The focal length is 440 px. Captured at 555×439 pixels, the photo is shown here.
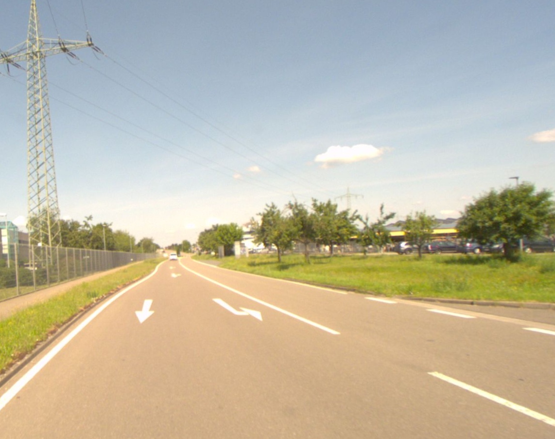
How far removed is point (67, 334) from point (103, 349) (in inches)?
65.8

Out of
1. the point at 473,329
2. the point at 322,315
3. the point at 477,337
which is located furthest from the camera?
the point at 322,315

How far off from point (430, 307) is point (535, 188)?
52.1 feet

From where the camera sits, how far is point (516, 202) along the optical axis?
26.6 metres

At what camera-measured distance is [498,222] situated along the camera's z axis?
1029 inches

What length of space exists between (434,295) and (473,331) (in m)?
5.40

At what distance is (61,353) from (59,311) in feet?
13.1

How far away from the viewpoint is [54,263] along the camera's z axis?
21.1 metres

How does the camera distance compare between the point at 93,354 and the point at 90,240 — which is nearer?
the point at 93,354

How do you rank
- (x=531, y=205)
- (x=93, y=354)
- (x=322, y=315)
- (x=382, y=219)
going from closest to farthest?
(x=93, y=354), (x=322, y=315), (x=531, y=205), (x=382, y=219)

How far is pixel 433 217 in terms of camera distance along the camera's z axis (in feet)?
112

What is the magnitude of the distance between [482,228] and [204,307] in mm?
18151

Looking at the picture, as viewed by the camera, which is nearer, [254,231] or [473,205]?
[473,205]

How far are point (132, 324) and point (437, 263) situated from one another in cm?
2311

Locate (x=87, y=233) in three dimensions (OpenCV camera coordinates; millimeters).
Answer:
(-22189, 1366, 48134)

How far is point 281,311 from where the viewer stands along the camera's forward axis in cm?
1279

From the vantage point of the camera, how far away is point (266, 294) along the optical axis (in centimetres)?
1744

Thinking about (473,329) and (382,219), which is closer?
(473,329)

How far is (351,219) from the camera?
5018 centimetres

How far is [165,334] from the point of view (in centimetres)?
876

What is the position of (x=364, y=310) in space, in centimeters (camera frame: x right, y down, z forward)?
(216, 253, 1325)

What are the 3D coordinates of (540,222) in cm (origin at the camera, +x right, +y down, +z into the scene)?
(1179, 34, 2618)

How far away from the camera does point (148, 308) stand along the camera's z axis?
1294 cm
